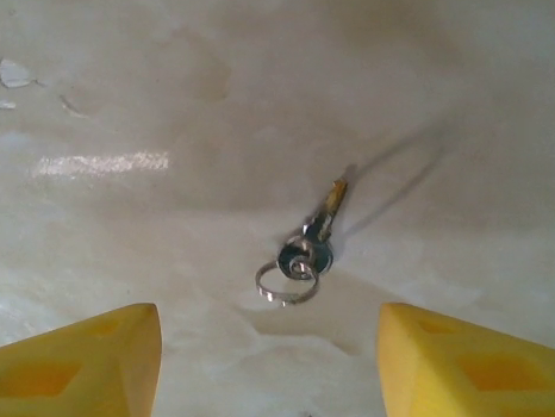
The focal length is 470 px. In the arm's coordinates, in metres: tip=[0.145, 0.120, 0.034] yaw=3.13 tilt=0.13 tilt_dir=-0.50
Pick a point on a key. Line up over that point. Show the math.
Key: at (316, 231)
Where the gripper would land: (279, 249)
Error right in the picture: about 0.008 m
Error up in the picture: about 0.005 m
Picture right, in the arm's axes = (cos(yaw), sin(yaw)) = (cos(3.13), sin(3.13)) = (-1.000, 0.012)
Picture up, in the arm's axes = (-sin(yaw), cos(yaw)) = (-0.012, -1.000)
Move = error right * picture right + error up * picture up = 0.008 * (-1.000, 0.012) + 0.005 * (-0.012, -1.000) = (-0.008, -0.005) m
Goal = tip + move = (0.145, 0.120) + (-0.008, -0.005) = (0.137, 0.115) m
Distance to move = sqrt((-0.008)^2 + (-0.005)^2) = 0.009 m
Lined up already (within 0.02 m)? 0.009 < 0.02, so yes
